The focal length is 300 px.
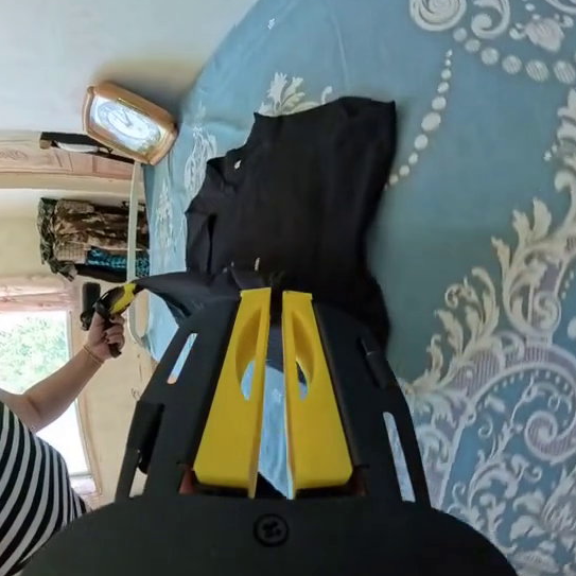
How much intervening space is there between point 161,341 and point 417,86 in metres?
1.16

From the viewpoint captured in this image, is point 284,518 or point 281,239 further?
point 281,239

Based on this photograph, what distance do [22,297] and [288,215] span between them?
3651mm

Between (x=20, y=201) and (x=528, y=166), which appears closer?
(x=528, y=166)

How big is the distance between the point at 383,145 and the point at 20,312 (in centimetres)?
399.6

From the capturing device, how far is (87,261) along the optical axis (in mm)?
2498

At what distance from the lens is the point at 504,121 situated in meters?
0.20

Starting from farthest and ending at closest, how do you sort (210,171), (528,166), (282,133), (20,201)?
(20,201)
(210,171)
(282,133)
(528,166)

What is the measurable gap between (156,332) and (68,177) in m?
1.81

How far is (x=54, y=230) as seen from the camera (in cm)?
213.9

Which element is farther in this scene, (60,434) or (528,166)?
(60,434)

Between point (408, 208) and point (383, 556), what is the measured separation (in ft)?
1.03

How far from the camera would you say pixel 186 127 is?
3.077ft

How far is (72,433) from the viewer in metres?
3.06

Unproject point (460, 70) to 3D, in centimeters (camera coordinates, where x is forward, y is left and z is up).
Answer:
(23.0, -17.9, 22.3)

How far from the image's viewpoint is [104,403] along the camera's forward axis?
10.573 ft

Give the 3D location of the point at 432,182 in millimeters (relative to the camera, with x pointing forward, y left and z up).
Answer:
(274, -146, 107)

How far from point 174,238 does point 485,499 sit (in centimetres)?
108.3

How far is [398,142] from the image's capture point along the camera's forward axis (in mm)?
304

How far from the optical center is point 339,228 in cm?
36.8

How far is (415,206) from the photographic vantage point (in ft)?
0.96

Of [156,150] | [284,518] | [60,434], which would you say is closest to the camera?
[284,518]

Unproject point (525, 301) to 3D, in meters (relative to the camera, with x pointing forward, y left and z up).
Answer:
(0.202, -0.197, -0.009)
